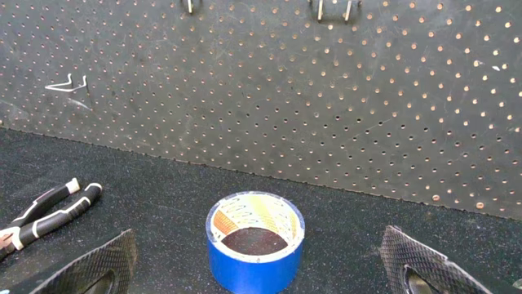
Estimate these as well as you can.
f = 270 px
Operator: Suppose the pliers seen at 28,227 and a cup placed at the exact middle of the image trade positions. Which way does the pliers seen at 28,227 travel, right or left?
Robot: right
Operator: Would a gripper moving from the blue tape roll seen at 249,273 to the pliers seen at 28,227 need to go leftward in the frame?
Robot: yes
